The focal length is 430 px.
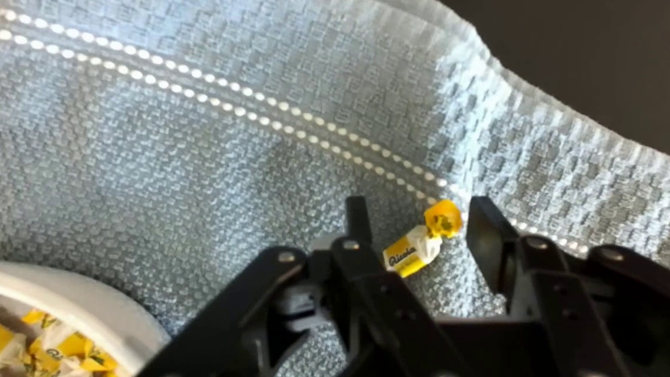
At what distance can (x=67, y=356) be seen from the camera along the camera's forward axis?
0.540 ft

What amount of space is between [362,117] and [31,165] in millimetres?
136

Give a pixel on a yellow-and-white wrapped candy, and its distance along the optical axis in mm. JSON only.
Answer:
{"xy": [416, 246], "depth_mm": 180}

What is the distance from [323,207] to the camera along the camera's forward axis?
18.6cm

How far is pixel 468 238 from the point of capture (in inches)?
6.71

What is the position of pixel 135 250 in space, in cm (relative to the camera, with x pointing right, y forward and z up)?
(-8.2, 17.9, -2.5)

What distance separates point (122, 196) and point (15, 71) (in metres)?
0.063

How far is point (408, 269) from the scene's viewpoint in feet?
0.593

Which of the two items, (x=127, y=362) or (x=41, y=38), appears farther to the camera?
(x=41, y=38)

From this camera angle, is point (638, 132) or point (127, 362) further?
point (638, 132)

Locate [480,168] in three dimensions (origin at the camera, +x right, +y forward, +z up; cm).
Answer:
(6.6, 19.4, 0.9)

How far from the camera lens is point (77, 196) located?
0.179 metres

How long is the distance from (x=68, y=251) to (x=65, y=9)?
97 mm

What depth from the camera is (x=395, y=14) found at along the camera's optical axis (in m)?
0.183

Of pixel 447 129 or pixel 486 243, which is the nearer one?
pixel 486 243

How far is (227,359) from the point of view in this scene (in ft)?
0.277

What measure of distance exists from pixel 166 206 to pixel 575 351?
158mm

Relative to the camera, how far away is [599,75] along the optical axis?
0.199 m
